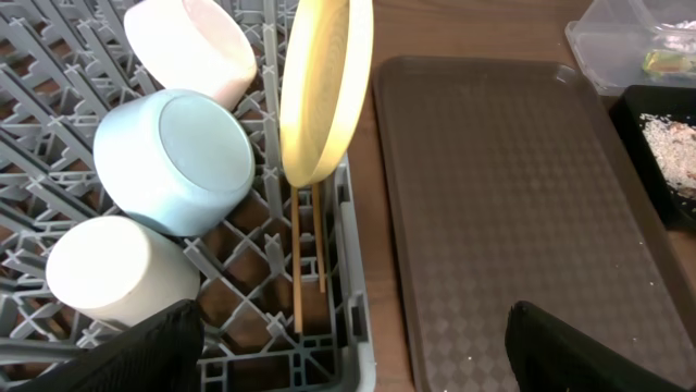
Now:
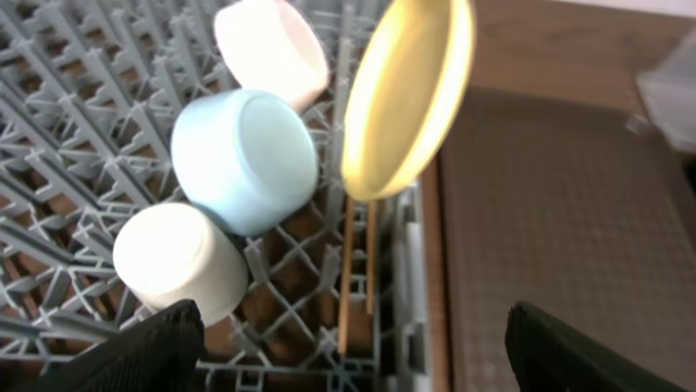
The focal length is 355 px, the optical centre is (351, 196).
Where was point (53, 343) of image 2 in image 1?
[11, 369]
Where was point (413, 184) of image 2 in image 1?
[342, 164]
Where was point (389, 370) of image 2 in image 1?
[344, 341]
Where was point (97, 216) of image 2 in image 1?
[36, 238]
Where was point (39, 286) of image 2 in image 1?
out of view
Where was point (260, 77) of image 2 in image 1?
[182, 76]
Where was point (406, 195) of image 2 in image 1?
[339, 175]
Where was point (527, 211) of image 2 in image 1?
[468, 172]
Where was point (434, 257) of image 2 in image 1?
[382, 229]
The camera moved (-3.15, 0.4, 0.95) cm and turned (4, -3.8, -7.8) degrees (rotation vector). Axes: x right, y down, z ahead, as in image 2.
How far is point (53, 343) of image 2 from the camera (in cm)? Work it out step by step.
Match in image 1: (11, 369)
Lens distortion: small
Corrected for the turn = (11, 369) rotated by (-4, 3.8, 7.8) degrees = (23, 343)
Disparity in x = 23 - 53 = -30 px
Pixels from centre = 23 - 351 = -328 px
Depth = (focal length * move right - pixels from centre * move ahead) / disparity = (355 * (-3.15) - (-328) * 0.95) / (-30) = (-1118.25 - (-311.6)) / (-30) = -806.65 / (-30) = 26.9 cm
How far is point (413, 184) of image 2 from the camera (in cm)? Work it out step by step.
Match in image 1: (342, 164)
Lens distortion: small
Corrected for the turn = (342, 164) rotated by (-4, 3.8, 7.8) degrees = (368, 189)
Disparity in x = 368 - 413 = -45 px
Pixels from centre = 368 - 351 = 17 px
Depth = (focal length * move right - pixels from centre * move ahead) / disparity = (355 * (-3.15) - 17 * 0.95) / (-45) = (-1118.25 - 16.15) / (-45) = -1134.4 / (-45) = 25.2 cm
